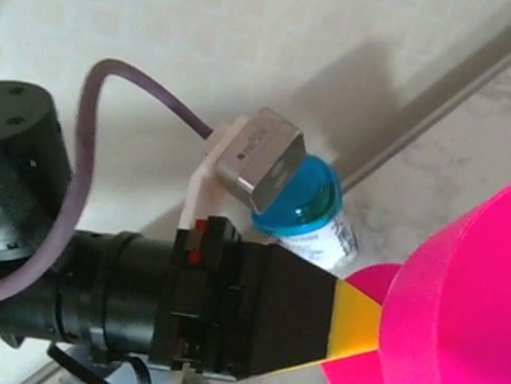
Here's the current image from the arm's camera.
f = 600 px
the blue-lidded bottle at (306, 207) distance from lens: 58.9 cm
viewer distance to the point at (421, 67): 76.0 cm
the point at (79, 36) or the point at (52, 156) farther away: the point at (79, 36)
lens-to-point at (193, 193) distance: 28.1 cm
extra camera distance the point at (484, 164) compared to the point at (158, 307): 38.8 cm
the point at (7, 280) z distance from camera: 23.5 cm
